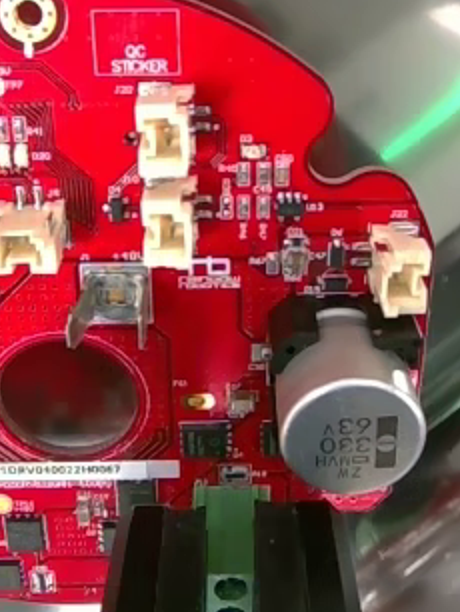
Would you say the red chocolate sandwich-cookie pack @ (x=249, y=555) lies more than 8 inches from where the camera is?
no red chocolate sandwich-cookie pack in this image
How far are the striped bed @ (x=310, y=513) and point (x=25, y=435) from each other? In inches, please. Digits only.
striped bed not visible
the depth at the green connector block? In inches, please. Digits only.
4.1
